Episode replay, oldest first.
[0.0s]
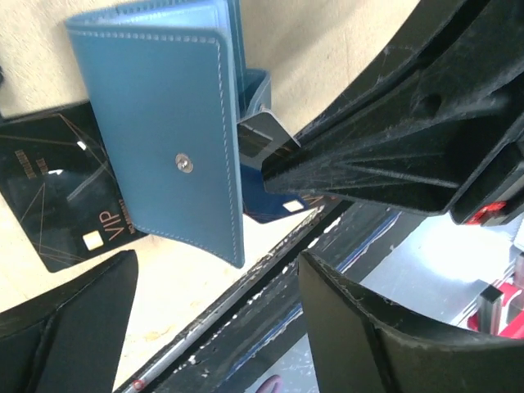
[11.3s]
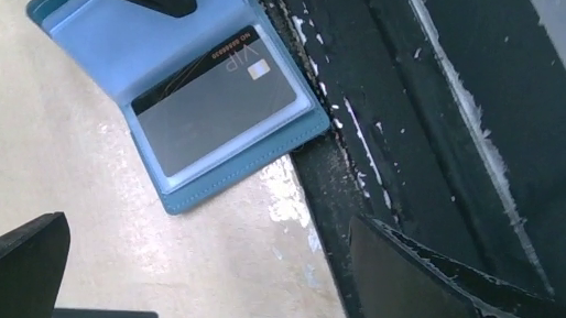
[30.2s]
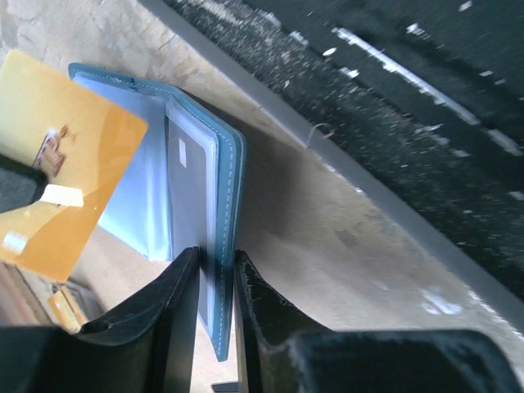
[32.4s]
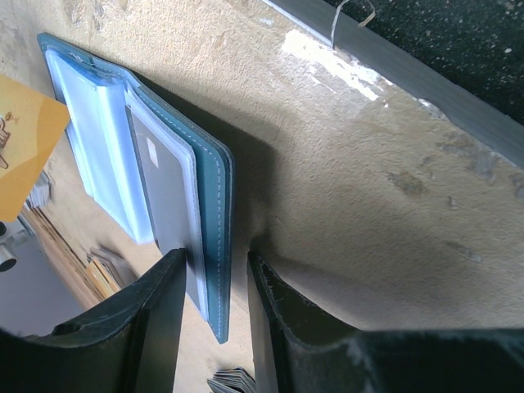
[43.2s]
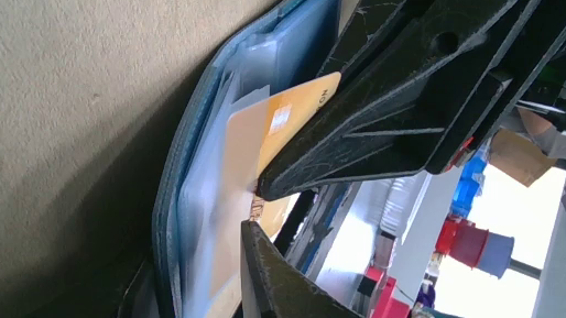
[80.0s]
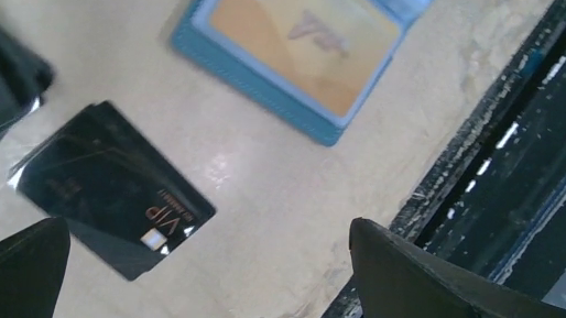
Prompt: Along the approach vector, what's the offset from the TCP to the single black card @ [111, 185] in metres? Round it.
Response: about 0.07 meters

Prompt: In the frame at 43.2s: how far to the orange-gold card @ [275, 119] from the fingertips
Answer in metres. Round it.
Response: about 0.04 meters

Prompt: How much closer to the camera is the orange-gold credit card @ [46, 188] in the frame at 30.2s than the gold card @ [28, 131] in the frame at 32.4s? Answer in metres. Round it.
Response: 0.05 meters

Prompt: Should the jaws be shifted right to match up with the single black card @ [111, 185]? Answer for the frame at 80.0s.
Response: no

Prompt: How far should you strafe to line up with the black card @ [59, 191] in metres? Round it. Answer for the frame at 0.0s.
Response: left by 0.08 meters

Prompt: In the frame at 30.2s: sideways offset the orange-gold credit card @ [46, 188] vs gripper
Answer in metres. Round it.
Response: left by 0.07 meters

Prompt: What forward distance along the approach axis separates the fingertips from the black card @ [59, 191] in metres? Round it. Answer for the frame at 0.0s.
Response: about 0.04 meters

